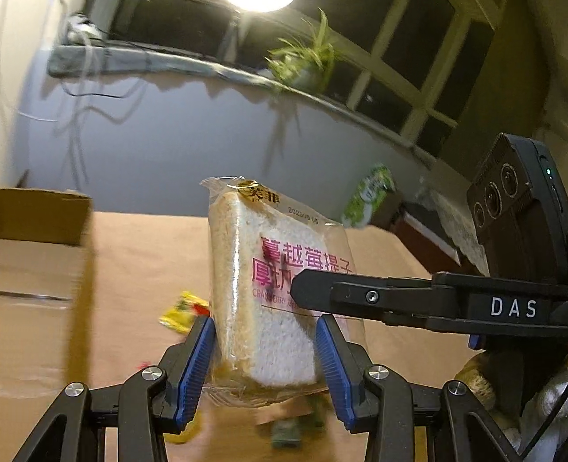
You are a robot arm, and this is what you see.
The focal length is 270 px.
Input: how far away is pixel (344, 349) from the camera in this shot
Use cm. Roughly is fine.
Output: 9 cm
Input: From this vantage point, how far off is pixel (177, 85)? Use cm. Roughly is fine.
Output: 57 cm
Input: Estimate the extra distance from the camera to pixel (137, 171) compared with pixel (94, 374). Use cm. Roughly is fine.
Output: 50 cm
